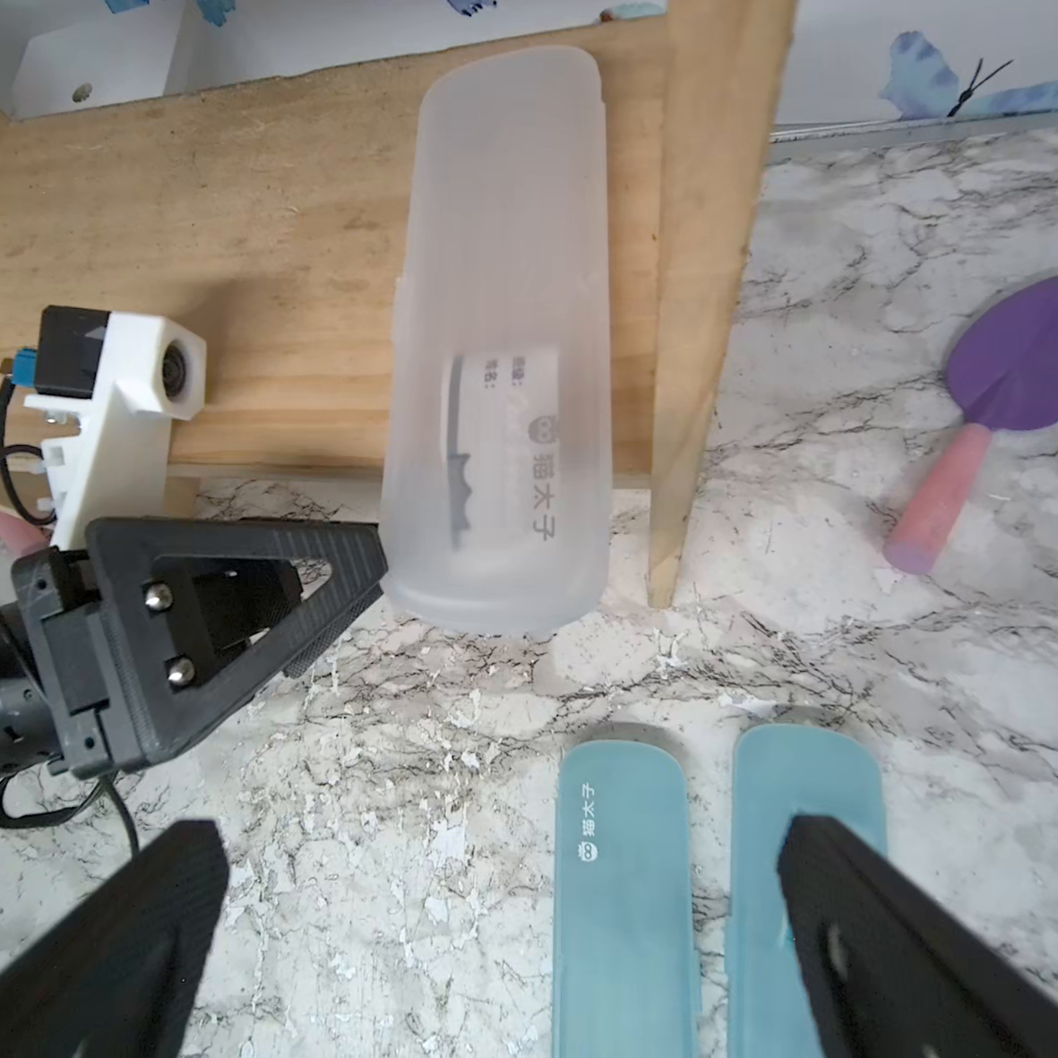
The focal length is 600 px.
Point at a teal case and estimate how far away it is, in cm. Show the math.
Position in the image: (626, 977)
Opposite edges: (554, 899), (692, 899)
Apparent span = 692 − 554 = 138 px
True span ≈ 7.6 cm
Depth = focal length × true span ÷ apparent span = 600 × 7.6 ÷ 138 = 33.0 cm
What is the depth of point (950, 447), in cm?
36.8
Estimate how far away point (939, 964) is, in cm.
6.7
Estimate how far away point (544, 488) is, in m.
0.183
